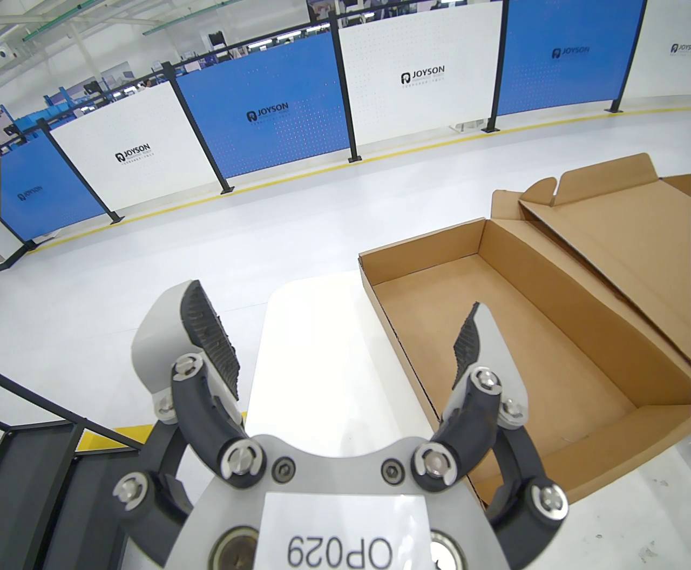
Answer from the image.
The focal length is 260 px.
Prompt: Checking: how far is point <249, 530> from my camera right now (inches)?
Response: 2.0 inches.

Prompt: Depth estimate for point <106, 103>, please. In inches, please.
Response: 80.3 inches.

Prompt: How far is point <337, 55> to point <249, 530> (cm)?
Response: 270.6 centimeters.

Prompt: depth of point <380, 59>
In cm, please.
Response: 200.4 centimeters.

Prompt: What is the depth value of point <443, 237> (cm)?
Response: 40.1 centimeters.

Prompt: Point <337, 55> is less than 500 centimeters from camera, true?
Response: Yes.

